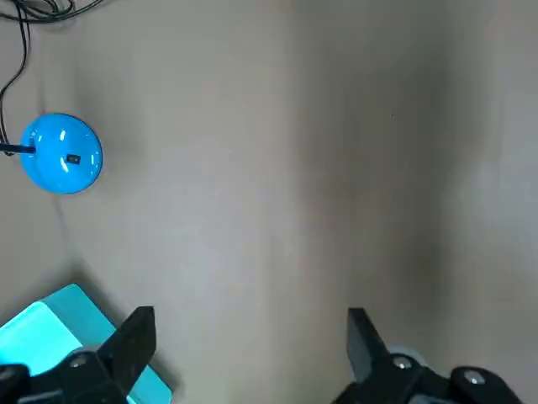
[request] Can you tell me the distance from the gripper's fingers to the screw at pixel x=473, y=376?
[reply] Approximately 93 millimetres.
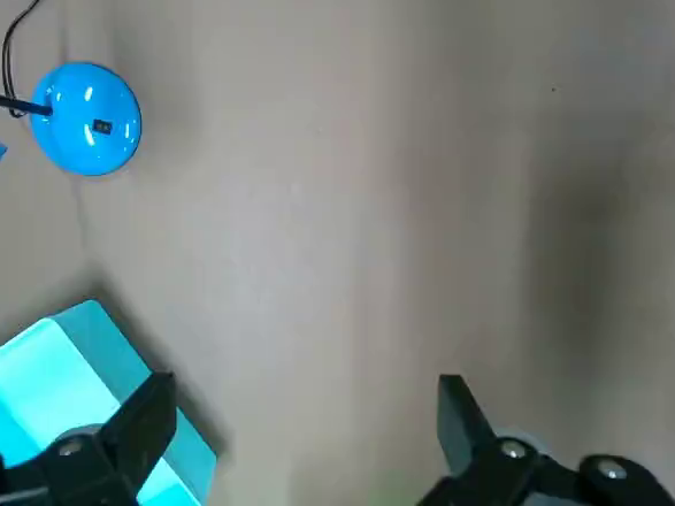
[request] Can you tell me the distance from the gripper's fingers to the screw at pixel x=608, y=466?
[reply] Approximately 92 millimetres.
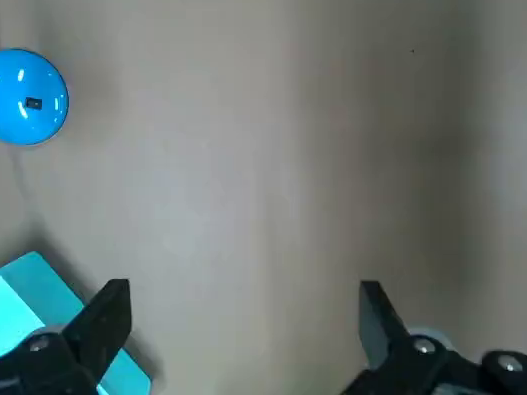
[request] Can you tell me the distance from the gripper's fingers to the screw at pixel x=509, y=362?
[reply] Approximately 93 millimetres.
